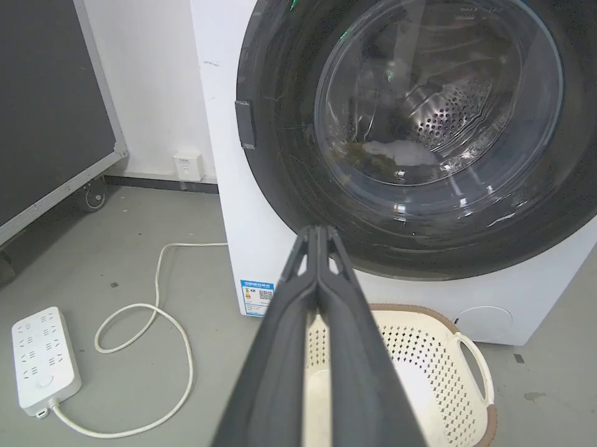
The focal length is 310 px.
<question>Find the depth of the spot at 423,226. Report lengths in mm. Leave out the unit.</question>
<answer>452</answer>
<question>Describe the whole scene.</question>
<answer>A white front-loading washing machine with a dark-rimmed round door stands on a grey floor, with a cream laundry basket in front of it. A white power strip with a long cord lies on the floor to the left, near a dark wheeled board. Dark gripper fingers reach into the view from the bottom centre.</answer>
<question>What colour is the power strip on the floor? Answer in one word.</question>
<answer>White</answer>
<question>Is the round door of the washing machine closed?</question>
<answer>Yes, it is closed.</answer>
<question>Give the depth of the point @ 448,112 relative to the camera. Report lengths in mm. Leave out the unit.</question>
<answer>405</answer>
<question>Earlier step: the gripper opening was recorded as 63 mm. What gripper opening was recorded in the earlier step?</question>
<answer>The gripper opening was recorded as 63 mm.</answer>
